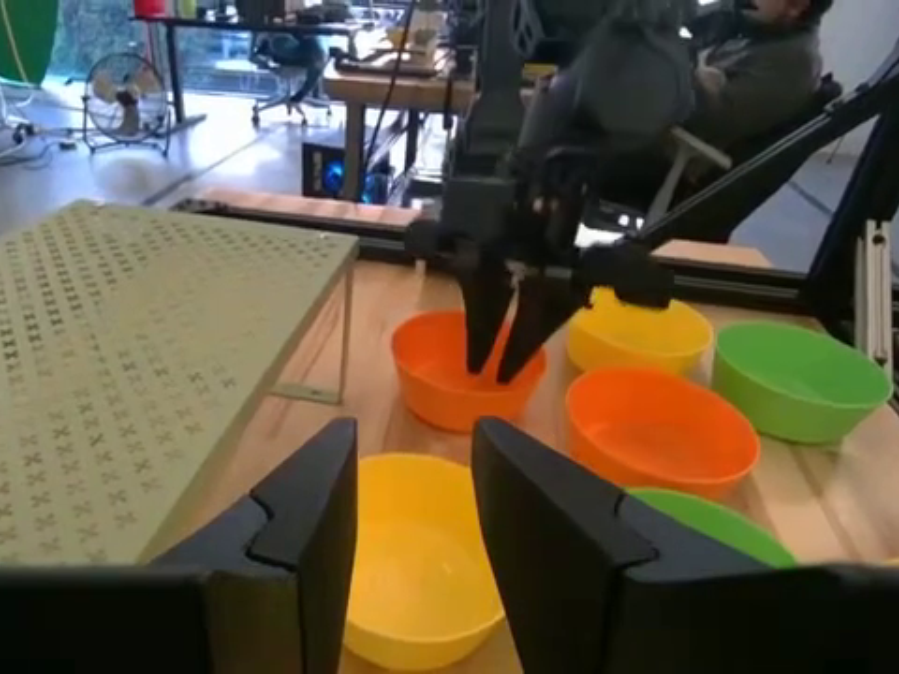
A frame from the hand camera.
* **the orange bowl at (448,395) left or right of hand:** right
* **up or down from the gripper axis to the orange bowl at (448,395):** down
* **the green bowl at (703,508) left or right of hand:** right
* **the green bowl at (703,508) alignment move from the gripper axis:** 17.7 cm to the right, then 14.4 cm down
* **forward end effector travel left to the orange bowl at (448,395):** 29.0 cm
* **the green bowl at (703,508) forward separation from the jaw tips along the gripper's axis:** 18.6 cm
